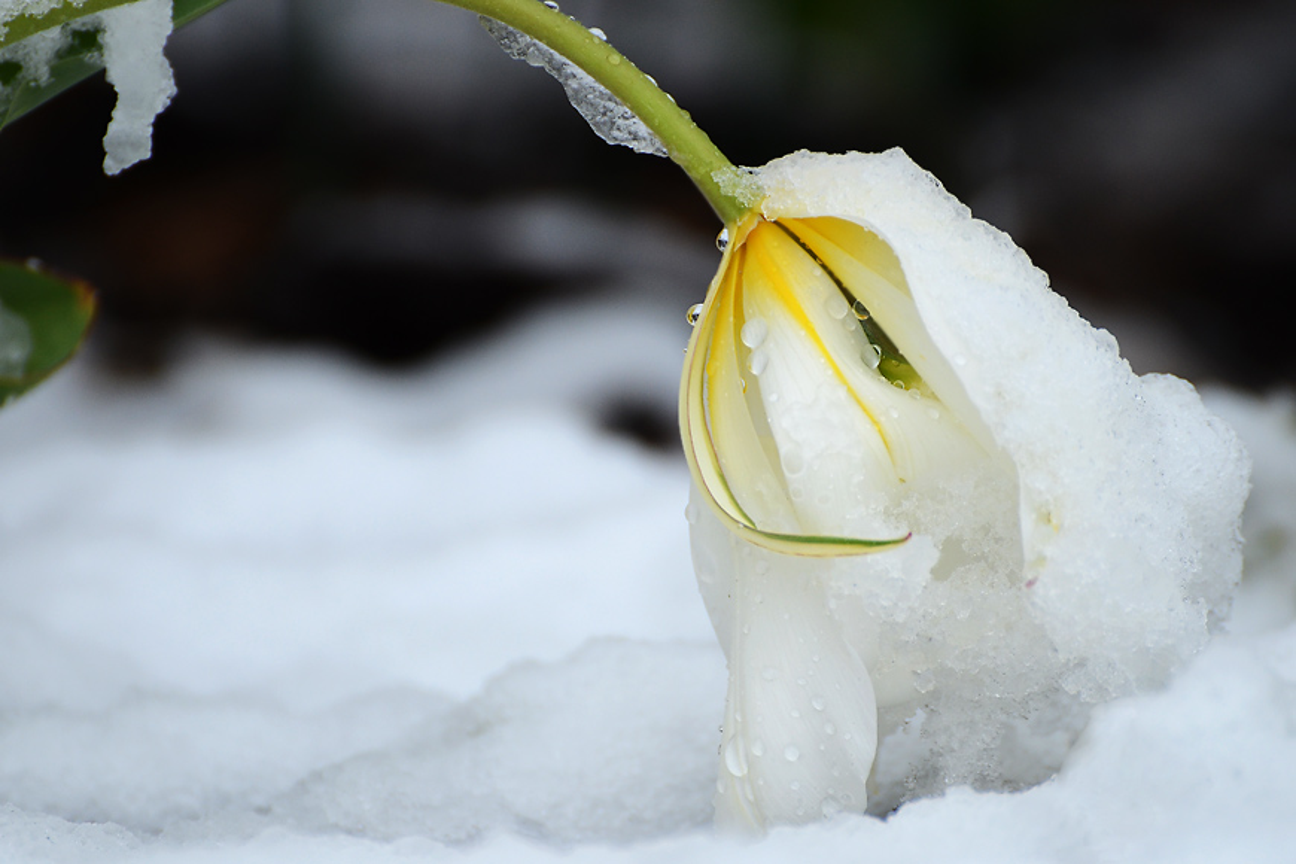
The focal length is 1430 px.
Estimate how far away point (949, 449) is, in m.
0.12
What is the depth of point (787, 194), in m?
0.13
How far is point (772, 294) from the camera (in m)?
0.13
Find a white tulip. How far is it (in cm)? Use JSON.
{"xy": [955, 461], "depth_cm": 12.1}
